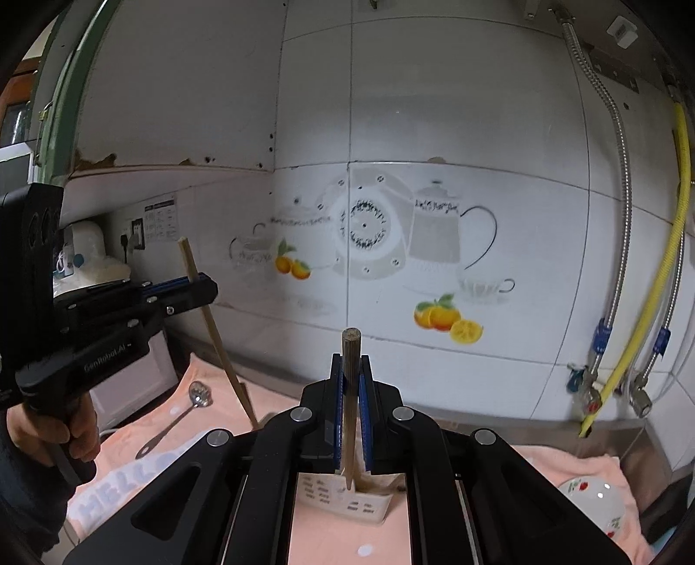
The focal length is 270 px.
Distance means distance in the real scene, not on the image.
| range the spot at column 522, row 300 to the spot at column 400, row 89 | 321 mm |
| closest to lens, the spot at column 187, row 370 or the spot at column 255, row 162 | the spot at column 255, row 162 |
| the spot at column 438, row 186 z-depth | 298 mm |
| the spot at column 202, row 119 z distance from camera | 226 mm |
